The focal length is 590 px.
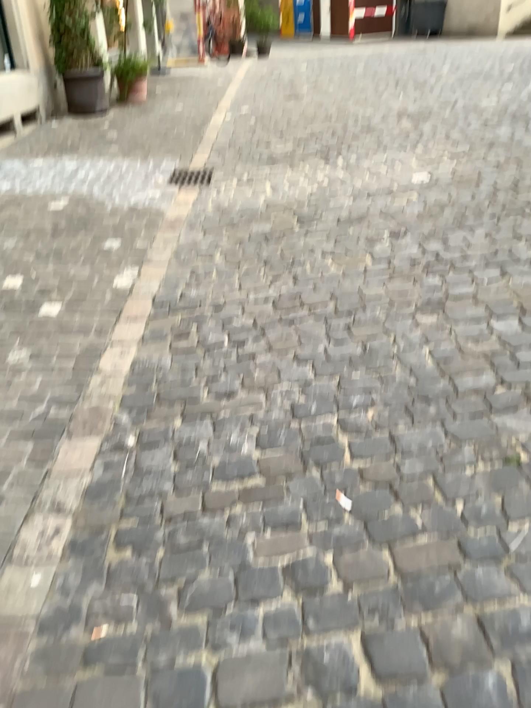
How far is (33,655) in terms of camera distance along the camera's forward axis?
1.52m

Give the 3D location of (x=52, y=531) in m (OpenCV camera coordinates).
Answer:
(-0.68, 0.57, 1.87)

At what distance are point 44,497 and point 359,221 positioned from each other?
9.06 feet

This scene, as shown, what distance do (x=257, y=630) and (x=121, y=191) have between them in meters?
4.07

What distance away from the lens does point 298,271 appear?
3.38m

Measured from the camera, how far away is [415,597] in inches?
61.5

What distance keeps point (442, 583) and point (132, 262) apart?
8.77ft

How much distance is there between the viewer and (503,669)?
1.37m

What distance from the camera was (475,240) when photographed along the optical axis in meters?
3.50

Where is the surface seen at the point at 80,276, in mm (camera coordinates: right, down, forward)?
(-1089, -440, 3439)

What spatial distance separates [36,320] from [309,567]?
6.55 feet

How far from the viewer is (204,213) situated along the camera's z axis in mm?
4359

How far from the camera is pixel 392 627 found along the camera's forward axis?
149cm

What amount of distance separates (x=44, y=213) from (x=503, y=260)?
3215mm

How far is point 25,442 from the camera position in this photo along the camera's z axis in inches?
87.0

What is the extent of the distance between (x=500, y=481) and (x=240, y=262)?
84.3 inches

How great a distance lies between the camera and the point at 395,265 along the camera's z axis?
3312mm

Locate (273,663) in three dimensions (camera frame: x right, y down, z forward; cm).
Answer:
(2, 76, 144)
